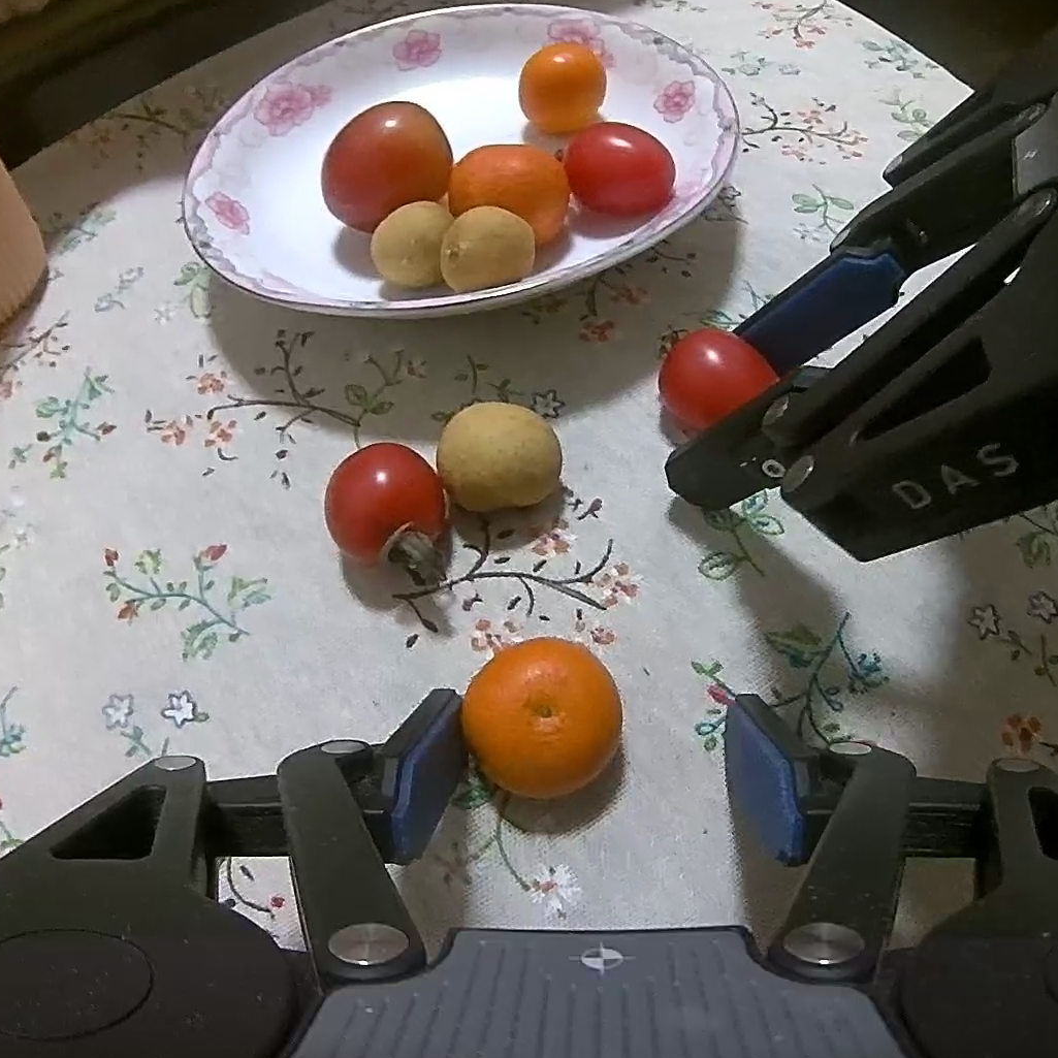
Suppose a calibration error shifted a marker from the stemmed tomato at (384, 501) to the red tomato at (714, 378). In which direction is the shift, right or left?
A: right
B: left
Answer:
A
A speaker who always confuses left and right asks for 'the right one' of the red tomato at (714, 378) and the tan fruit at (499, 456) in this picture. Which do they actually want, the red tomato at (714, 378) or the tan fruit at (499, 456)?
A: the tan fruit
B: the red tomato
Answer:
A
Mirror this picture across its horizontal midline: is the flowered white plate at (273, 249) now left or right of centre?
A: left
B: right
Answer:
A
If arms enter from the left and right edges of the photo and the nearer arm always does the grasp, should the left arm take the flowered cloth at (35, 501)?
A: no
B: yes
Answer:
B
